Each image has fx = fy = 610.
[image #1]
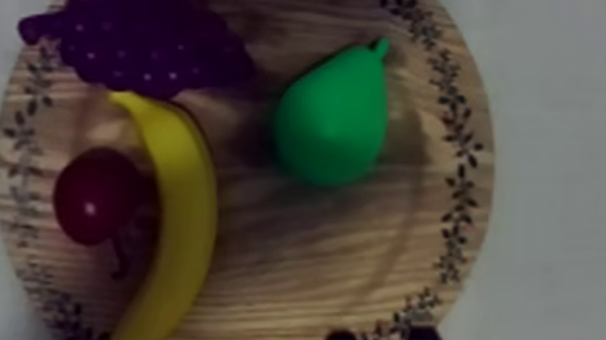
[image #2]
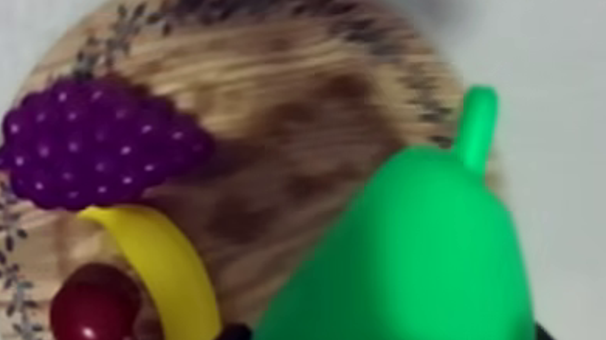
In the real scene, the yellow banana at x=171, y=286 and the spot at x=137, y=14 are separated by 6.0in, point to point.
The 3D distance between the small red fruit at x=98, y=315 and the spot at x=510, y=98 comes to 10.8in.
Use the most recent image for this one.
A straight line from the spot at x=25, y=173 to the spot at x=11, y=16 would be 4.2in long.
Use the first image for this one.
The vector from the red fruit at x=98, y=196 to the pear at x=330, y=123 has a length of 5.2in.
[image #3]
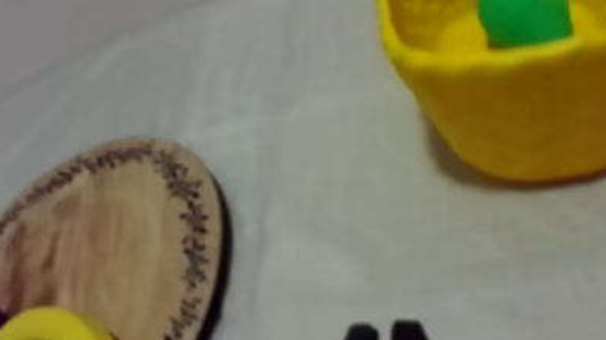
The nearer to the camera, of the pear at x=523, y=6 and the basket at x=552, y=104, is the basket.
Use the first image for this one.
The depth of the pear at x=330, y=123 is 13.0in.
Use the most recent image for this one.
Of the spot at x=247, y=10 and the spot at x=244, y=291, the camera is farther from the spot at x=247, y=10.
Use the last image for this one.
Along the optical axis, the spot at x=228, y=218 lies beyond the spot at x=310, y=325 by 3.4in.
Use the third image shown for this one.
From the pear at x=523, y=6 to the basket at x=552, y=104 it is 4.5in.
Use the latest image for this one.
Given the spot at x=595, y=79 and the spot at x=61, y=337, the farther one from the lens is the spot at x=61, y=337.
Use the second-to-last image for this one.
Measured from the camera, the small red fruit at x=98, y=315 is 11.8in away.
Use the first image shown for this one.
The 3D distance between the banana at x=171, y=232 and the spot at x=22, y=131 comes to 4.4in.
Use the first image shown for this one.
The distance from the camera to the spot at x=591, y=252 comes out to 16.4in.
